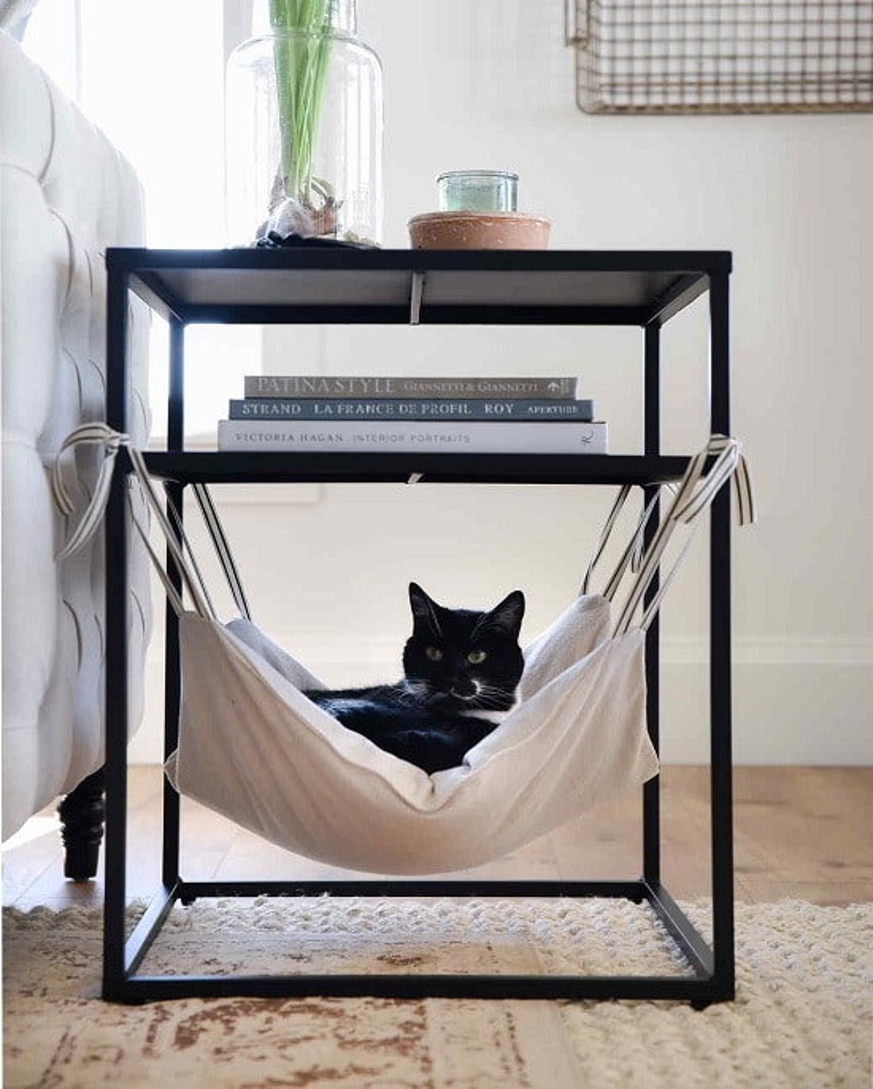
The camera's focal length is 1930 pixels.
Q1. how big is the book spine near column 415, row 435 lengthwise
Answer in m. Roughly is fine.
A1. 0.3m.

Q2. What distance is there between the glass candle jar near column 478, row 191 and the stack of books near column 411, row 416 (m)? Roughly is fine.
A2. approx 0.2m

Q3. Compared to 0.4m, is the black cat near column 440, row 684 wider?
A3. no

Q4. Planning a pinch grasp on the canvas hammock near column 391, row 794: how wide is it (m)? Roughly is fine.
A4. Looks like 0.3m.

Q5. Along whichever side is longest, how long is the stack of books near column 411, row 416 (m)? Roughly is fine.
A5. Somewhere around 0.3m.

